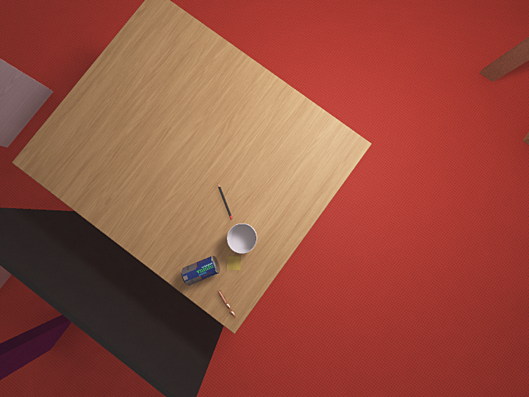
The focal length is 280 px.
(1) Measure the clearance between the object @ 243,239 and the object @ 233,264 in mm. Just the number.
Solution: 24
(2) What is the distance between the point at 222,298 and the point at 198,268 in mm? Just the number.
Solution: 146
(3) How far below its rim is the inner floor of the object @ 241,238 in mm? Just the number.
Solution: 71
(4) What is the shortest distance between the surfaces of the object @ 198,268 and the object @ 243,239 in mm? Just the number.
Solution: 71
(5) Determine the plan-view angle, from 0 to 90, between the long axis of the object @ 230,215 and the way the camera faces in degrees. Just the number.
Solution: 22
